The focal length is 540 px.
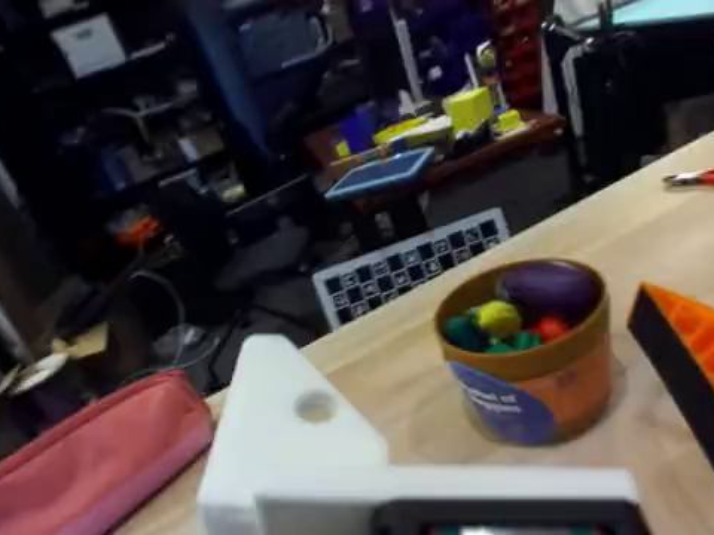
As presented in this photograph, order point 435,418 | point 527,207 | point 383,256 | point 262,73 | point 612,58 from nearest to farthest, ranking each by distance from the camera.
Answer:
point 435,418, point 383,256, point 612,58, point 527,207, point 262,73

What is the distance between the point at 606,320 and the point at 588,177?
275.3 centimetres

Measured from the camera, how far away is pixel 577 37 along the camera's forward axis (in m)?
2.48

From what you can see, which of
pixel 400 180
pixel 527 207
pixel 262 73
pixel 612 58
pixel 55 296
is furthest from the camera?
pixel 262 73

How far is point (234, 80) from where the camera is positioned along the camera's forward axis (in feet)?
12.19

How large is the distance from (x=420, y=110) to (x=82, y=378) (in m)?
2.23

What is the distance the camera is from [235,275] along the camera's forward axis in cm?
244.6

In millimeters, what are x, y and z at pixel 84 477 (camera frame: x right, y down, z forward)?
(-249, 193, 507)

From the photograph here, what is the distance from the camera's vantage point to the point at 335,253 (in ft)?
10.76

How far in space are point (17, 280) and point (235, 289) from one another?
1.61 meters

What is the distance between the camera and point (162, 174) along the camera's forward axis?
384.2 cm

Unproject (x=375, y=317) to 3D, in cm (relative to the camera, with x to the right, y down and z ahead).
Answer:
(2.4, 6.4, 69.4)

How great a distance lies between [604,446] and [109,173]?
391.1cm

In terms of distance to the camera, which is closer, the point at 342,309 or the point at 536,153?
the point at 342,309

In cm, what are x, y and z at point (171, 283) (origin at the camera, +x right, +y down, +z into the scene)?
(-103.1, 8.8, 308.1)

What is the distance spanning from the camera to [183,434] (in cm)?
55.4

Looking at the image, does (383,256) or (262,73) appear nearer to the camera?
(383,256)

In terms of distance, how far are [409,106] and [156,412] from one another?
2.21m

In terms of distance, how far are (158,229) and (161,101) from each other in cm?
97.0

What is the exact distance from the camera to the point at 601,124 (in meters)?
2.62

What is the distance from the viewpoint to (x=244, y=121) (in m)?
3.81

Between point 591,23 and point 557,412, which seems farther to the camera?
point 591,23

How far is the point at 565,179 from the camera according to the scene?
3.15 m
